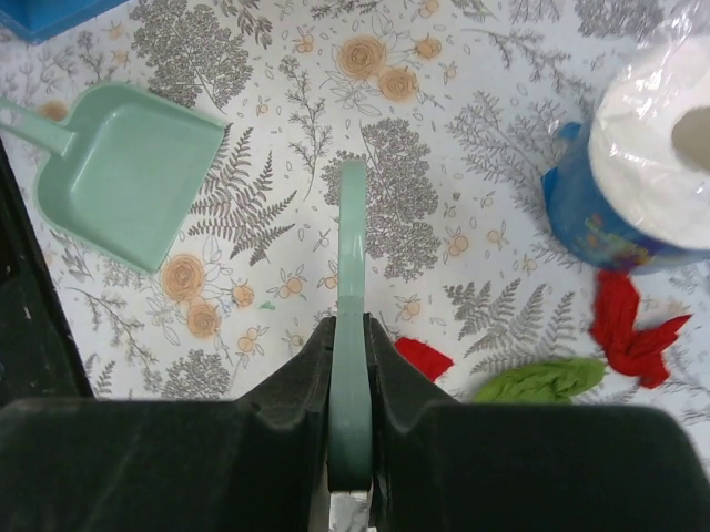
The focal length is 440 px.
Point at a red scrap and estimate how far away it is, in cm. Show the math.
Pixel: (419, 355)
Opposite edges: (402, 337), (443, 372)
Span in pixels = √((443 - 402)² + (372 - 337)²) = 54 px
True span ≈ 3.8 cm
Distance = focal length × true span / span in pixels = 440 × 3.8 / 54 = 31.0 cm
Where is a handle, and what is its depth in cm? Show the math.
Pixel: (40, 132)
Opposite edges: (25, 140), (37, 116)
Span in pixels = √((37 - 25)² + (140 - 116)²) = 27 px
True span ≈ 2.3 cm
Distance = focal length × true span / span in pixels = 440 × 2.3 / 27 = 37.5 cm
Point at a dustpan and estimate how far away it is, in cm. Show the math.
Pixel: (131, 154)
Opposite edges: (58, 227), (129, 84)
Span in pixels = √((129 - 58)² + (227 - 84)²) = 160 px
True span ≈ 13.9 cm
Distance = focal length × true span / span in pixels = 440 × 13.9 / 160 = 38.2 cm
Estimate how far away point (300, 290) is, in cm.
34.4
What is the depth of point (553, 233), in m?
0.32
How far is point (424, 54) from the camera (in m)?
0.35
